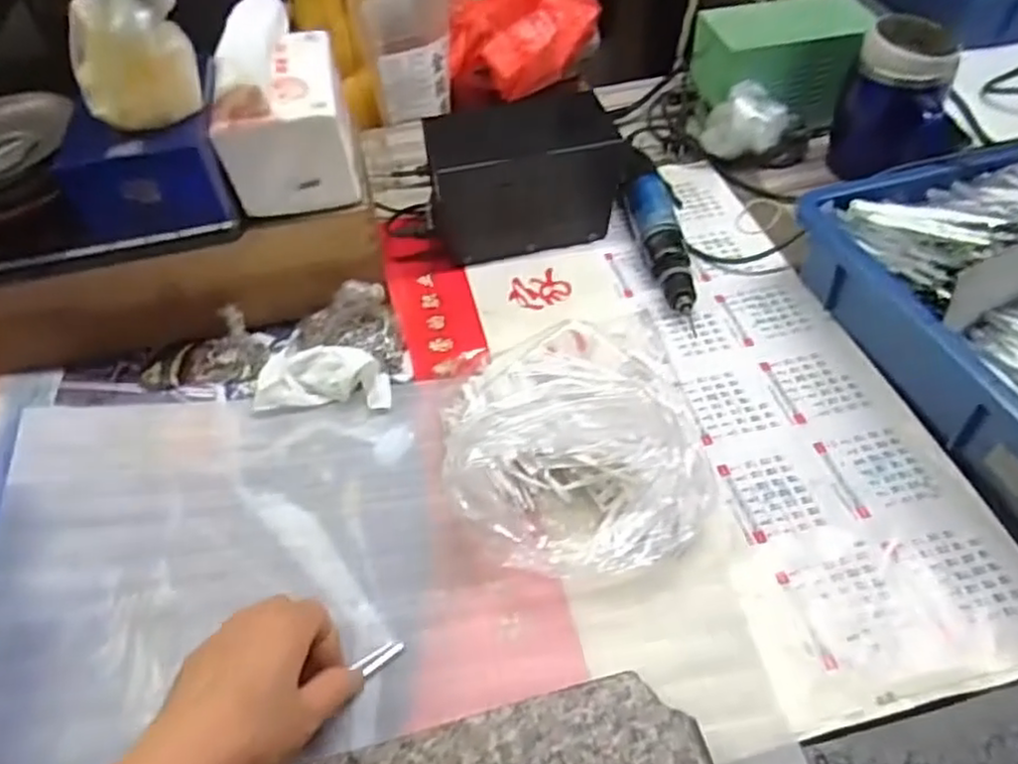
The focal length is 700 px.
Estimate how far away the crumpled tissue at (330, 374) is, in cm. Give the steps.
Edges: (256, 381), (389, 379)
Physical size ≈ 10.1 cm
Size in the image = √((389 - 256)² + (381 - 379)²) = 133 px
Distance = focal length × physical size / size in the image = 700 × 10.1 / 133 = 53.2 cm
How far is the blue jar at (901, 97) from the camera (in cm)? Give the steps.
Edges: (893, 13), (893, 167)
Physical size ≈ 13.8 cm
Size in the image = 167 - 13 = 154 px
Distance = focal length × physical size / size in the image = 700 × 13.8 / 154 = 62.7 cm
